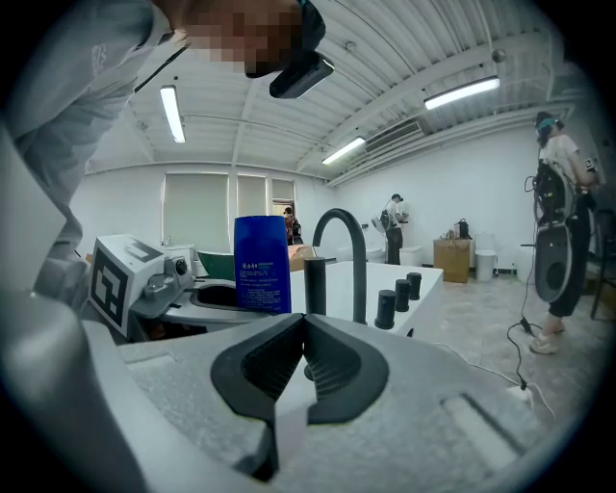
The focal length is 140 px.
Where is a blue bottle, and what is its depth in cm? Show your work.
Pixel: (262, 254)
Edge pixels: (259, 215), (264, 310)
Span in the image = sqrt((264 - 259)^2 + (310 - 215)^2) = 95 px
Actual span: about 9.2 cm
Depth = focal length * actual span / span in the image = 140 * 9.2 / 95 = 13.6 cm
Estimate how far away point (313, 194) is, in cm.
428.1
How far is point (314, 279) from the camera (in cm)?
17.3
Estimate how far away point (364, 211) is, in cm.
375.7
